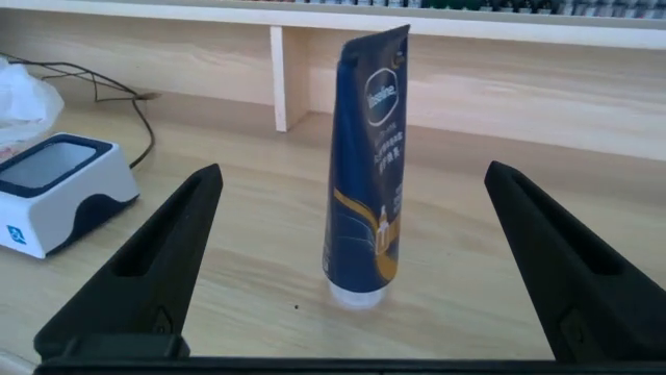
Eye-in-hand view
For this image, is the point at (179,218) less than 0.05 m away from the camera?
nope
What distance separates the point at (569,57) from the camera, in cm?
around 41.2 cm
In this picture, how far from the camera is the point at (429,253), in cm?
around 30.5 cm
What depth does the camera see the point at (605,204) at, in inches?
around 14.5 in
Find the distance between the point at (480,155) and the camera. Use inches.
around 18.0 in
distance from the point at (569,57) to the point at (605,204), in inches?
around 7.2 in
